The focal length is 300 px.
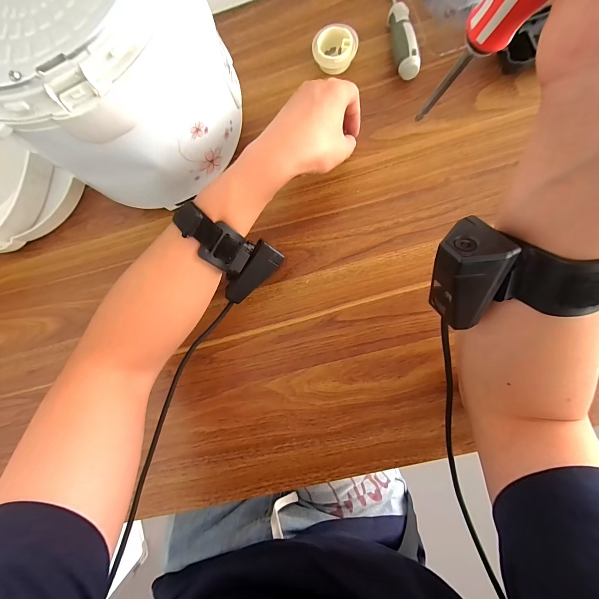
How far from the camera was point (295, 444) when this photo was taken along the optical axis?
32.7cm

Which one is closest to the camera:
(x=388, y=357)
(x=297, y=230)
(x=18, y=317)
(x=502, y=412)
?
(x=502, y=412)

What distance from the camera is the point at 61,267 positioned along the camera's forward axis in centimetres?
38.3

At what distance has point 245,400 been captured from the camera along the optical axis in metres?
0.339

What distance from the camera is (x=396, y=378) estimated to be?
0.321m

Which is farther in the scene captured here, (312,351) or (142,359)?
(312,351)

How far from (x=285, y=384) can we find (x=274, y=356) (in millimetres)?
33

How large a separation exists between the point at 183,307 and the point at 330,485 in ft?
1.054

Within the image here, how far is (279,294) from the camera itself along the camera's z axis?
34.9 cm

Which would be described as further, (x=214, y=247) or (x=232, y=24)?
(x=232, y=24)

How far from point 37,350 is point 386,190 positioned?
47.8 cm

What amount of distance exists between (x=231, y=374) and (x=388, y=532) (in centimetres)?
30.0

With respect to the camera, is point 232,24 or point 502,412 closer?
point 502,412

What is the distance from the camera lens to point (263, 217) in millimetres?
360

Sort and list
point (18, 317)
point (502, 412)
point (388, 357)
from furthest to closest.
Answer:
1. point (18, 317)
2. point (388, 357)
3. point (502, 412)

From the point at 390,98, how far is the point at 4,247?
0.501 metres

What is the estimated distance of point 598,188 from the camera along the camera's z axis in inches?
4.93

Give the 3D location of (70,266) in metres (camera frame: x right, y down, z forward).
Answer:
(-0.294, -0.042, 0.382)

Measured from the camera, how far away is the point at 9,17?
0.658 ft

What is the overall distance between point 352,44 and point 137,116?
0.275 metres

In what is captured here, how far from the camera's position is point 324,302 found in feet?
1.117

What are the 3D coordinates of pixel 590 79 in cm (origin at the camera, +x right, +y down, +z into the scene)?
(10.8, -8.1, 11.0)

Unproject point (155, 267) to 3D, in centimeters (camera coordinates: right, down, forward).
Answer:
(-11.6, -2.5, 24.0)
